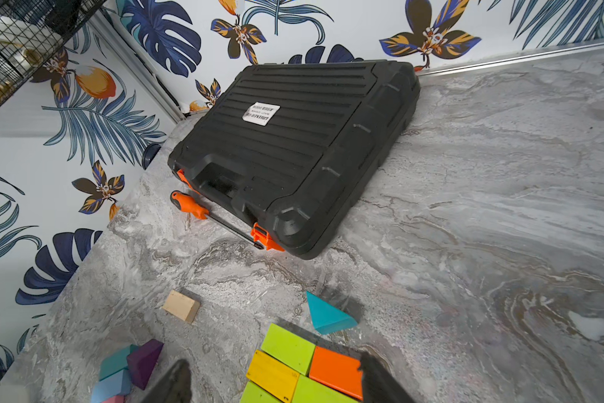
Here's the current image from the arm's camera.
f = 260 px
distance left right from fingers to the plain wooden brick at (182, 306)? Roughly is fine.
Maybe 14 cm left.
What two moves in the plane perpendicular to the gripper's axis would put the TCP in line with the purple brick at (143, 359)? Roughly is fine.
Move 19 cm left and 23 cm down.
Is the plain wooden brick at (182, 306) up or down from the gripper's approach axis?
You'd move down.
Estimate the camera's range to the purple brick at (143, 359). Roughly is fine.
Depth: 36 cm.
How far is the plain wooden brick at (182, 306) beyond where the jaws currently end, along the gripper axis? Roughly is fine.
23 cm ahead.
